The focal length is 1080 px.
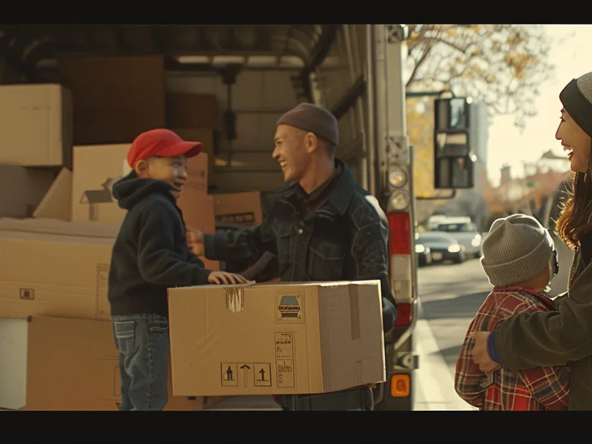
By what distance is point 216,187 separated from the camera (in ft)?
23.7

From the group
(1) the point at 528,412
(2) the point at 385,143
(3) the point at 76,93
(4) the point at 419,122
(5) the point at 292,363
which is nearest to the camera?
(1) the point at 528,412

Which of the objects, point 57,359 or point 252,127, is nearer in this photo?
point 57,359

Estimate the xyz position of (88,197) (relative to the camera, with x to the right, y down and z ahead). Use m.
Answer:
(-1.08, -0.13, 5.71)

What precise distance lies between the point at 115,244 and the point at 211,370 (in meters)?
1.08

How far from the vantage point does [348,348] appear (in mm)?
3303

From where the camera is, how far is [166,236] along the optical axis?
4057mm

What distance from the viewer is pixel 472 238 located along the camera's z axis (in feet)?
116

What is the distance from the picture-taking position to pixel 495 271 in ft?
8.62

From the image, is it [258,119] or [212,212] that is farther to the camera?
[258,119]

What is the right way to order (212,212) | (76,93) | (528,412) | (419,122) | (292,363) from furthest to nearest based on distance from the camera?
(419,122)
(76,93)
(212,212)
(292,363)
(528,412)

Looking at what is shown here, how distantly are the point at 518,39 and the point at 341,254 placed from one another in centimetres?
1929

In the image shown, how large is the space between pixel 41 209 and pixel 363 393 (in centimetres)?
266

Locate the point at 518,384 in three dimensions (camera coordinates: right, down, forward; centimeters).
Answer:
(53, 39, 253)

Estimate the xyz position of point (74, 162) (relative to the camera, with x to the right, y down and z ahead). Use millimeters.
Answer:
(-1173, -314, 5803)

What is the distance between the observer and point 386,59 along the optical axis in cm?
506

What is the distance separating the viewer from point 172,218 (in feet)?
13.5

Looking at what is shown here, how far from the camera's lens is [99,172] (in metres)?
5.74

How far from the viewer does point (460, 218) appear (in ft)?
130

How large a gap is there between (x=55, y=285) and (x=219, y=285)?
1943 mm

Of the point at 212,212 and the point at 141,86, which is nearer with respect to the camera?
the point at 212,212

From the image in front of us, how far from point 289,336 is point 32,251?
7.57ft

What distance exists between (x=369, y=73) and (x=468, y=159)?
2.68 feet
